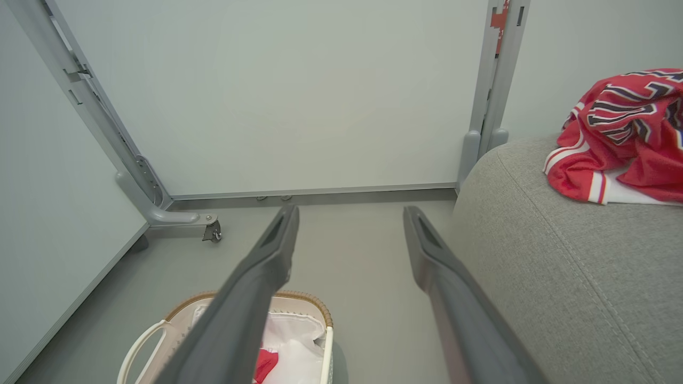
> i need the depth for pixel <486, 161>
Along the camera's viewing axis, pixel <486, 161> is 42.2 centimeters out.
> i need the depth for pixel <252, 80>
Along the camera's viewing axis, pixel <252, 80> is 64.3 centimeters out.
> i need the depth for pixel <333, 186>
Along the camera's viewing axis, pixel <333, 186> is 81.8 centimeters out.
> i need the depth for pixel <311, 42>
Along the camera's viewing axis, pixel <311, 42> is 58.1 centimeters out.
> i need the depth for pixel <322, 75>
Along the camera's viewing axis, pixel <322, 75> is 62.3 centimeters out.
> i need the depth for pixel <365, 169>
Along the camera's viewing axis, pixel <365, 169> is 77.0 centimeters out.
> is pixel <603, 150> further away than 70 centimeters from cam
No
